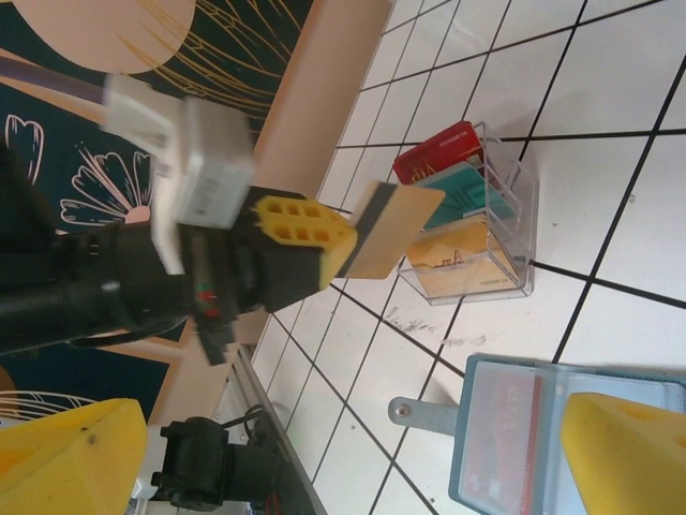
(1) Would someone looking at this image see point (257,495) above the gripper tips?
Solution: no
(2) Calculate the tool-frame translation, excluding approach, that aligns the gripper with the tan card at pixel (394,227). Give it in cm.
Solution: 3.1 centimeters right, 2.9 centimeters down
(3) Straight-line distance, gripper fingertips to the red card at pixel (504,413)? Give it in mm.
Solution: ~225 millimeters
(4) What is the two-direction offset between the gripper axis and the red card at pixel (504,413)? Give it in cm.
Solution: 10.5 centimeters right, 14.3 centimeters down
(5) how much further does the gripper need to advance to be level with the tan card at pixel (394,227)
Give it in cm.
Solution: ~18.4 centimeters
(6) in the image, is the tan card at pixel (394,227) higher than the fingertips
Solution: yes
